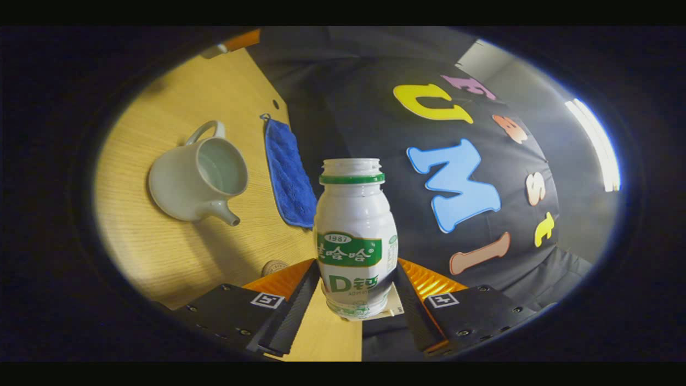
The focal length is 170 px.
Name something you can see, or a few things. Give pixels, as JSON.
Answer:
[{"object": "water bottle", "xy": [353, 238]}]

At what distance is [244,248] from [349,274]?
6.10 inches

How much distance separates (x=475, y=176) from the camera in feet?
1.53

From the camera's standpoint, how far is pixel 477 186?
1.521 ft

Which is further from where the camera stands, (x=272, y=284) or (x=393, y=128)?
(x=393, y=128)

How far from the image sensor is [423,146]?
0.50 meters

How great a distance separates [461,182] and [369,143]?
0.37 m

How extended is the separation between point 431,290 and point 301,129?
627 millimetres

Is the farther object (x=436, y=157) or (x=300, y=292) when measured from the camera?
(x=436, y=157)

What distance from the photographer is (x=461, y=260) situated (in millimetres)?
453

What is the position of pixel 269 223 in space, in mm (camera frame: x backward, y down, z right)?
(-252, 56, -122)

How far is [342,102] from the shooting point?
545 millimetres

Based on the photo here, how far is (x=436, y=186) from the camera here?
48.9 cm

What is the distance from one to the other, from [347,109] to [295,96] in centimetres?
27.5

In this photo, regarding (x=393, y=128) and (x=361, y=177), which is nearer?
(x=361, y=177)

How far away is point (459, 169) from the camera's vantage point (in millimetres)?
477

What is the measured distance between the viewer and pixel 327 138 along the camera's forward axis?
54.2 centimetres

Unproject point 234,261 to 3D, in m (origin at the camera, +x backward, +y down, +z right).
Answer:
(-0.147, 0.089, -0.131)
